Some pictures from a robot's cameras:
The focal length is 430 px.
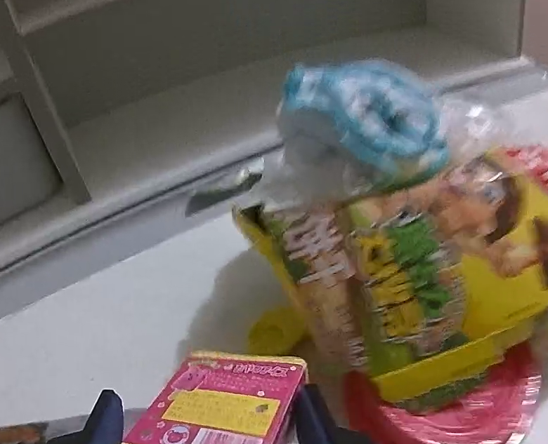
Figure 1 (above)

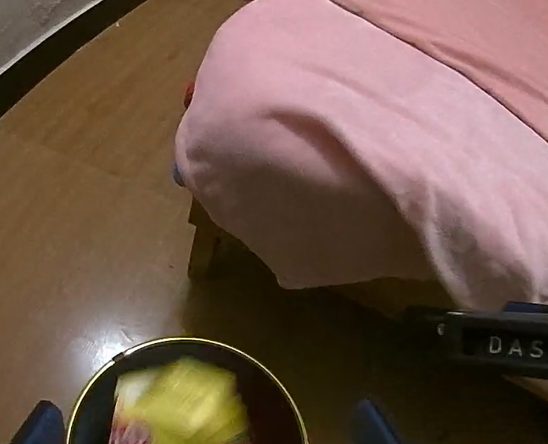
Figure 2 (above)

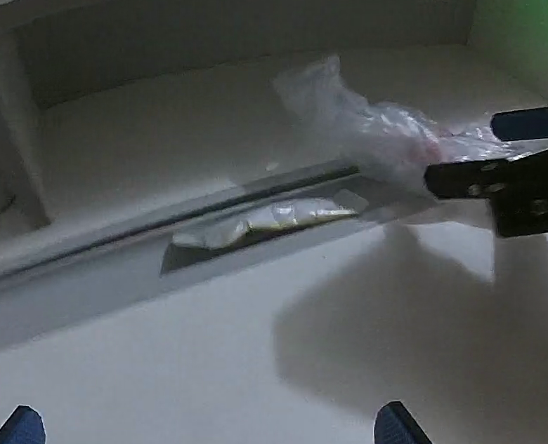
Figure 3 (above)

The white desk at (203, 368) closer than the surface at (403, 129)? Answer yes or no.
yes
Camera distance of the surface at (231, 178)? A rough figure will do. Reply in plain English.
Somewhere near 10 inches.
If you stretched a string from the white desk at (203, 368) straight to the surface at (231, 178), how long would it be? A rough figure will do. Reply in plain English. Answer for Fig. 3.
Looks like 5 inches.
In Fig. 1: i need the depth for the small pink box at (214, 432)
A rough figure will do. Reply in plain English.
Somewhere near 4 inches.
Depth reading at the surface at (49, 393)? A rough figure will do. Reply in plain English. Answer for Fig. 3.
The depth is 6 inches.
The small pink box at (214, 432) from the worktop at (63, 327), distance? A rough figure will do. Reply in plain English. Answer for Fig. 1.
That's roughly 5 inches.
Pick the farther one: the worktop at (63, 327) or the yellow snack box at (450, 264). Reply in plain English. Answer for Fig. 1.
That's the worktop.
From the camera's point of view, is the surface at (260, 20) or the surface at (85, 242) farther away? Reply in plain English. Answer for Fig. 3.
It's the surface at (260, 20).
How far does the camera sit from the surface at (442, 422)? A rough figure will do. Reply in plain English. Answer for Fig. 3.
It's roughly 6 inches from the lens.
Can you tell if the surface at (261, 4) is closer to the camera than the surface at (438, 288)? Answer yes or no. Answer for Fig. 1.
no
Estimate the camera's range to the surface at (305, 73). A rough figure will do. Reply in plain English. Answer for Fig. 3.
Looks like 9 inches.
